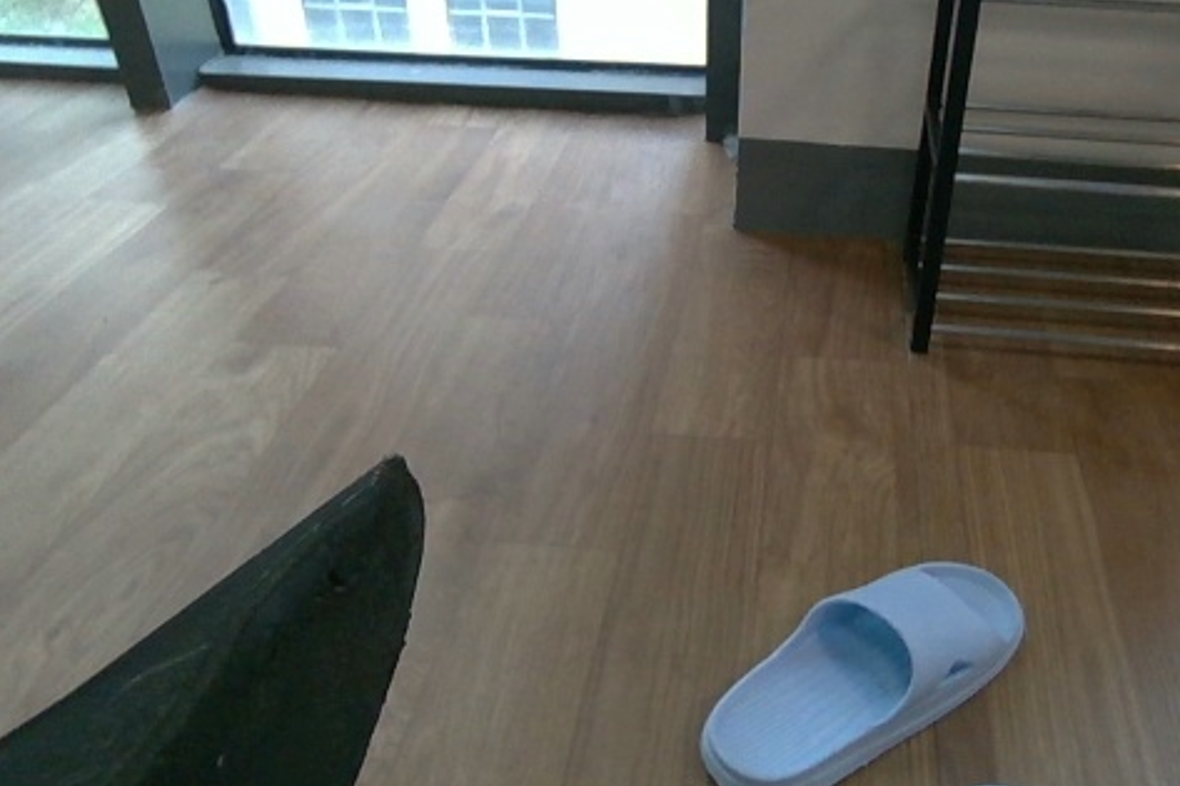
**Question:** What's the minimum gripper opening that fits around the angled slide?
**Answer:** ~3.8 inches

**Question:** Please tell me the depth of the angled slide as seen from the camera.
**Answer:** ~25.0 inches

